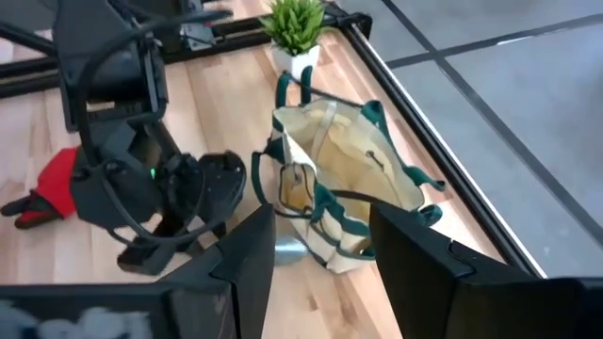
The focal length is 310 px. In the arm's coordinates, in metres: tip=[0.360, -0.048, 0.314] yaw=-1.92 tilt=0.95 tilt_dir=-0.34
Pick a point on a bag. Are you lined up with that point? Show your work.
Bag: pixel (344, 172)
Spot straight below the gripper: (311, 327)
Offset right in the picture ≈ 0.049 m
Offset up in the picture ≈ 0.191 m
Picture right, in the arm's axes = (cos(yaw), sin(yaw)) = (cos(-1.92), sin(-1.92)) = (-0.342, -0.940)
Picture up, in the arm's axes = (-sin(yaw), cos(yaw)) = (0.940, -0.342)
Move = offset right · picture right + offset up · picture up = 0.049 · (-0.342, -0.940) + 0.191 · (0.940, -0.342) = (0.163, -0.111) m
Goal = tip + move = (0.360, -0.048) + (0.163, -0.111) = (0.523, -0.159) m
Distance to move = √(0.163² + (-0.111)²) = 0.197 m
Lined up (within 0.02 m)? 0.197 ≥ 0.02, so no
